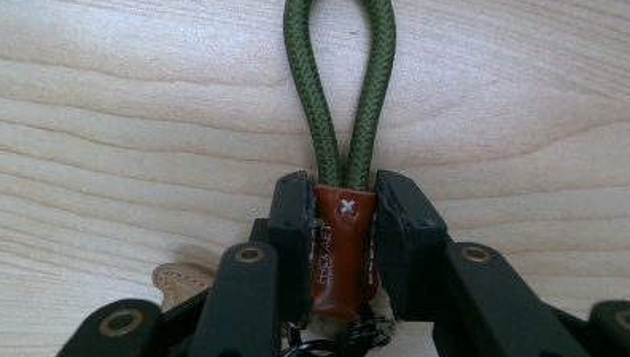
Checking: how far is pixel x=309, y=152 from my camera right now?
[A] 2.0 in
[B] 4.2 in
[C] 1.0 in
B
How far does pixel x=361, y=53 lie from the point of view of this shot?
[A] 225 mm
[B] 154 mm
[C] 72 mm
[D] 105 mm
D
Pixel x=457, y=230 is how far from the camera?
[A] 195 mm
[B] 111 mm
B
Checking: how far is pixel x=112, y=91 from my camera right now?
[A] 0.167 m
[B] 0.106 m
B
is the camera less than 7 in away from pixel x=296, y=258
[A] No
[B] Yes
B
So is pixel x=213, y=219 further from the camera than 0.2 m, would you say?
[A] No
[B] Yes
A
